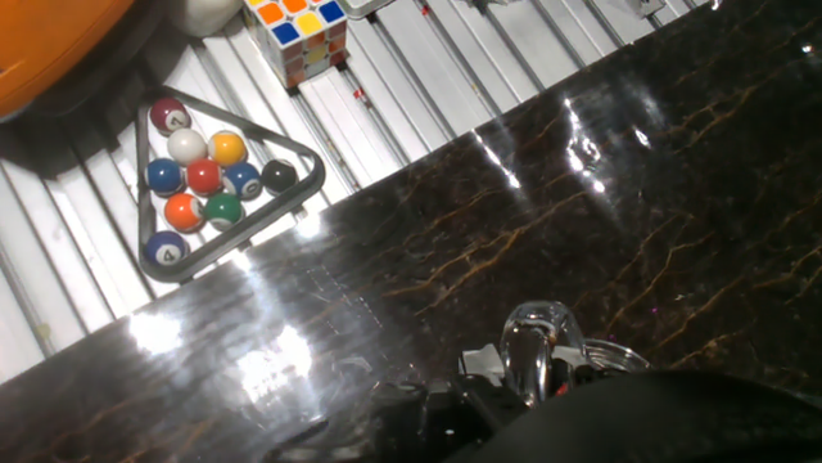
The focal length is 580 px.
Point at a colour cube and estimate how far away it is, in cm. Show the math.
Location: (298, 27)
Endpoints: (258, 44), (344, 44)
Apparent size = 344 − 258 = 86 px
Real size ≈ 6.4 cm
Distance from the camera = focal length × real size ÷ apparent size = 580 × 6.4 ÷ 86 = 43.2 cm
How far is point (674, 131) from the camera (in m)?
0.491
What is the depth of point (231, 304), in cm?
40.1
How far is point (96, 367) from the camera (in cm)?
37.8
